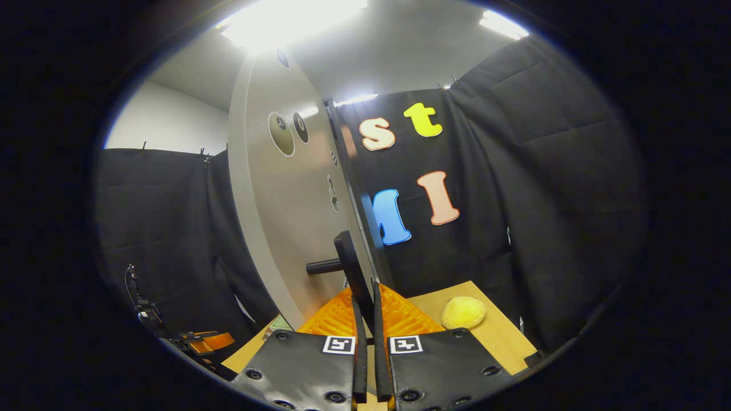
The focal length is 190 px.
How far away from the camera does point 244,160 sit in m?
0.085

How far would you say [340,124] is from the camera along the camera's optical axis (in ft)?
1.301

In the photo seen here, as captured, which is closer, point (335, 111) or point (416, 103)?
point (335, 111)

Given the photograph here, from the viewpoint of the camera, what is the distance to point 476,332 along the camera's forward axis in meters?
0.416

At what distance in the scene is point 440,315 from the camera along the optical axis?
0.604 meters

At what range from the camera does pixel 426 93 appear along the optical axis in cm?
91.5

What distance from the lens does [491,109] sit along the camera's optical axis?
2.085ft

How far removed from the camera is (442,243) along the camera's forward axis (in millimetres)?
872

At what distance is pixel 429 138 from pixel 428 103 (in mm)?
308

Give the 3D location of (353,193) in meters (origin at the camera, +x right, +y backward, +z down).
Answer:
(-0.030, -0.404, -0.042)

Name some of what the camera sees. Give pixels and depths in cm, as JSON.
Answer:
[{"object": "door handle", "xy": [349, 260], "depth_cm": 11.5}]

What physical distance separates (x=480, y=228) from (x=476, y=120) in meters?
0.663

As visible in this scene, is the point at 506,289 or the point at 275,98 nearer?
the point at 275,98

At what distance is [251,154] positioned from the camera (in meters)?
0.090

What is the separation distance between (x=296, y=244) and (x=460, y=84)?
4.171ft

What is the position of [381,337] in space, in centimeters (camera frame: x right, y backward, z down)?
(0.7, -6.8, 7.0)

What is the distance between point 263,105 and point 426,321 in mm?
202

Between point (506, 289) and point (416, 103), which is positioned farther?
point (416, 103)
